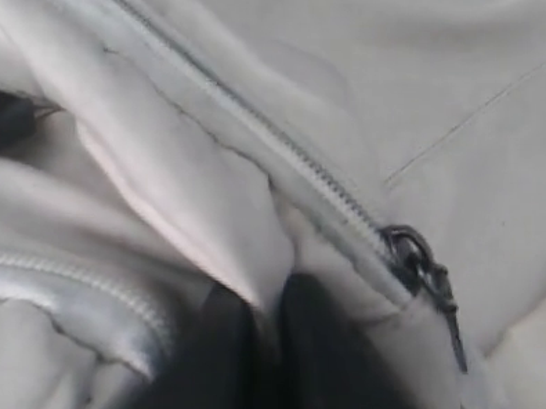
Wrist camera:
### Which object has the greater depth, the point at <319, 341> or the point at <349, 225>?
point at <349, 225>

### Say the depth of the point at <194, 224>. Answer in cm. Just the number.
11.6

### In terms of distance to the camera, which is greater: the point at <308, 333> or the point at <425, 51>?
point at <425, 51>

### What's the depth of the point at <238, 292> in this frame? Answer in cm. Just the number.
11.0

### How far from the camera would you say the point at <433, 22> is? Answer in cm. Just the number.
25.4

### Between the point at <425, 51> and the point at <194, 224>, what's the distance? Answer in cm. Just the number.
16.4

